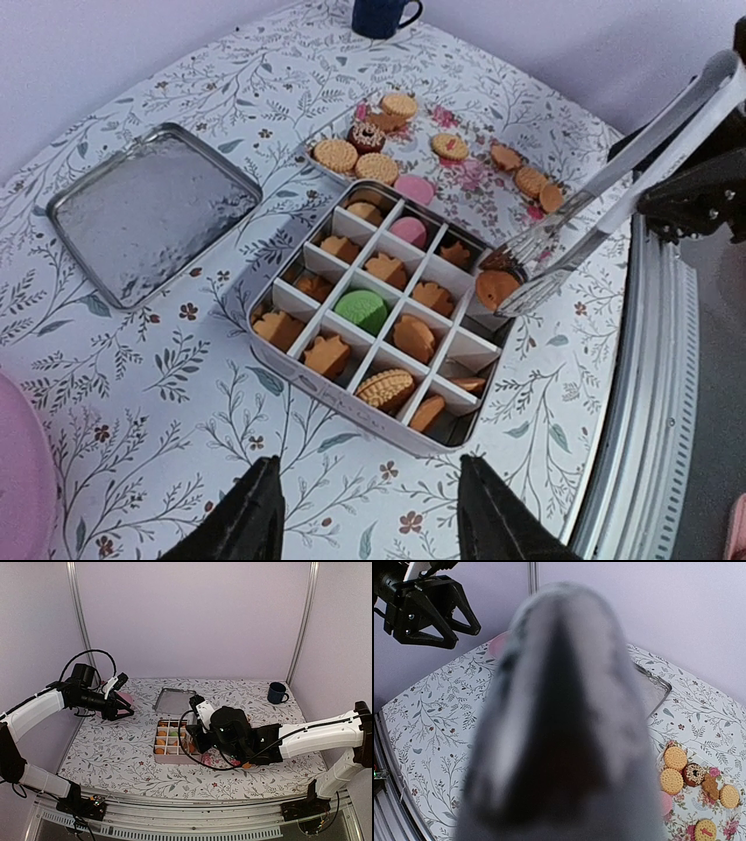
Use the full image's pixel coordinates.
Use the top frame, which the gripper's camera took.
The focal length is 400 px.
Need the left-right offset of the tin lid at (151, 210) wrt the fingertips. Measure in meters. Left 0.219 m
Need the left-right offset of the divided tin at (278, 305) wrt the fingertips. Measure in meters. Left 0.070 m
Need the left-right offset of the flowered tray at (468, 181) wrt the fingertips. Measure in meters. Right 0.115 m
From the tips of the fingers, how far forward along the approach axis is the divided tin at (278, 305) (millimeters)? 198 mm
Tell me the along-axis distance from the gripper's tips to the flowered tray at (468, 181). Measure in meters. 0.396 m
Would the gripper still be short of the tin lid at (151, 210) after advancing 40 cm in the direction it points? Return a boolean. False
